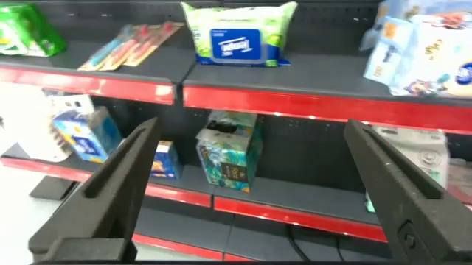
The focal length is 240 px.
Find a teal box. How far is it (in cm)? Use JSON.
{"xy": [89, 131], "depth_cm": 68.5}
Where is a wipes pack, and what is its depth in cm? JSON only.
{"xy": [240, 34], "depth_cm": 42.6}
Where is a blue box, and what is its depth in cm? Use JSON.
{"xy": [166, 168], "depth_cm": 70.7}
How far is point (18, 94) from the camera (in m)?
0.674
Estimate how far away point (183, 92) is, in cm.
44.9
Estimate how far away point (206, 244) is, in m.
0.931
